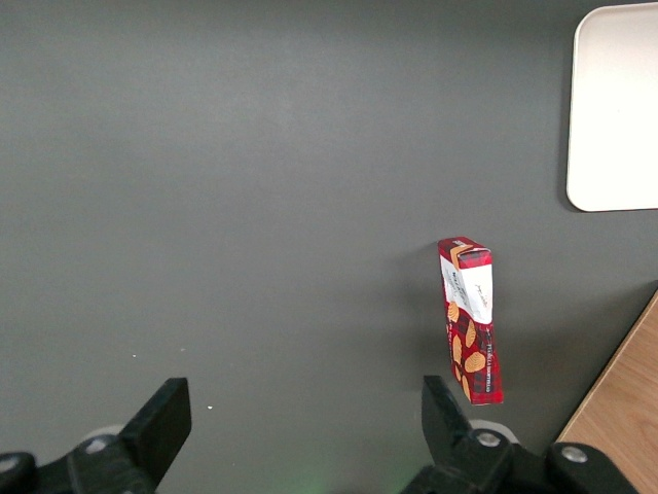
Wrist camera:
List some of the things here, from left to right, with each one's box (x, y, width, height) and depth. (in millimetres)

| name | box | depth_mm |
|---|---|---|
| red cookie box | [438, 237, 66, 167] | 486 |
| brown wooden board | [558, 292, 100, 201] | 540 |
| white tray | [566, 3, 92, 208] | 558 |

